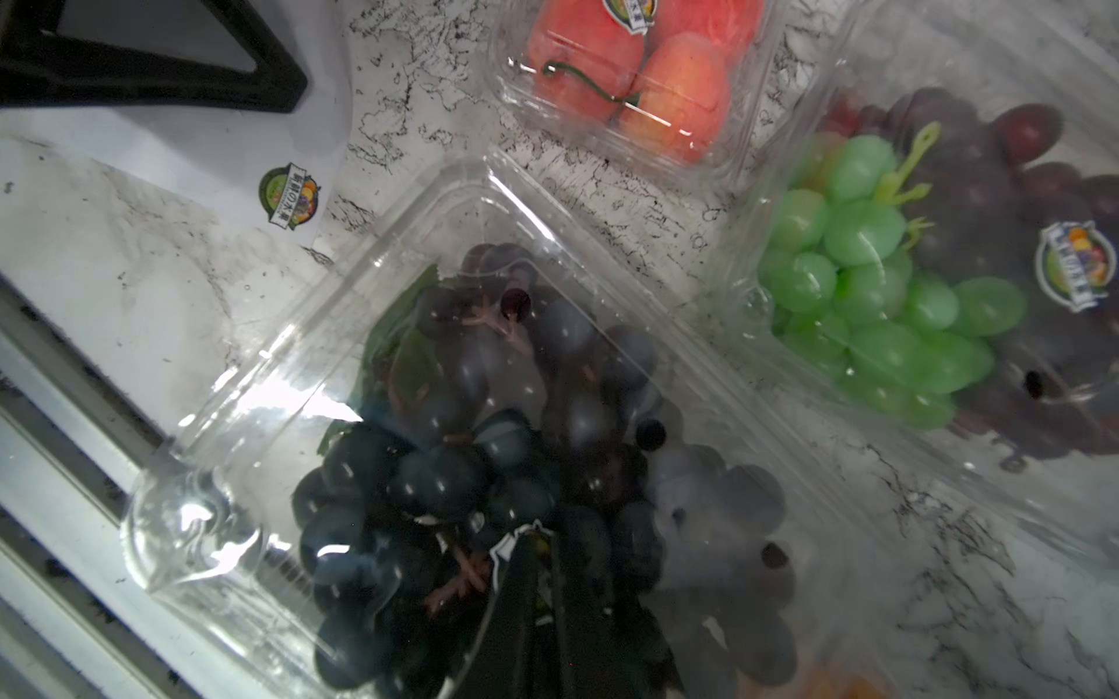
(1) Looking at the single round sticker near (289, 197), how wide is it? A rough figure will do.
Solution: Approx. 2 cm
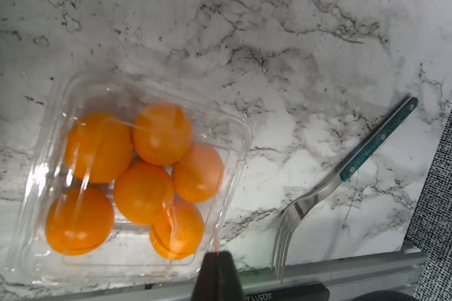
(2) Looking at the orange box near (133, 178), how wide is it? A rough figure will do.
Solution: Approx. 13 cm
